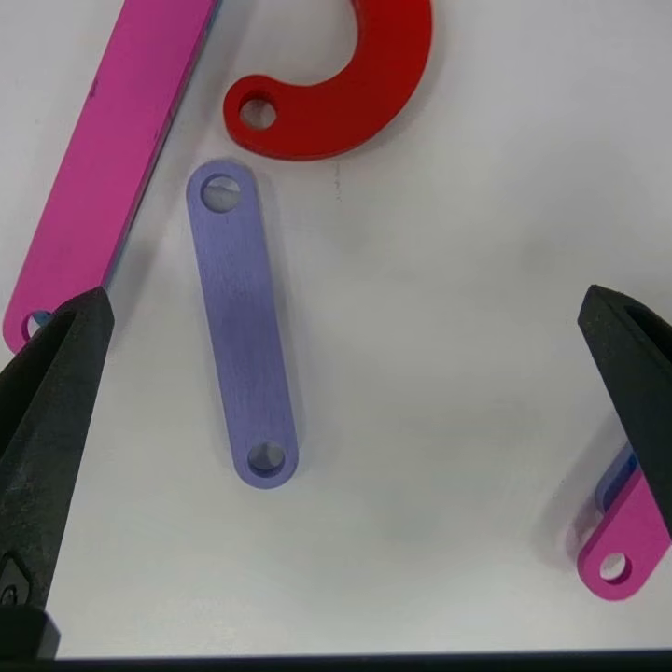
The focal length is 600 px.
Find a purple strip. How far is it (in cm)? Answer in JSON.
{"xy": [243, 323], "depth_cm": 16.0}
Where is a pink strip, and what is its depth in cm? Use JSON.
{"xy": [112, 159], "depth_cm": 14.8}
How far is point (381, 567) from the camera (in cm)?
17.4
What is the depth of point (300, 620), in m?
0.173
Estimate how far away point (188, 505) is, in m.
0.168
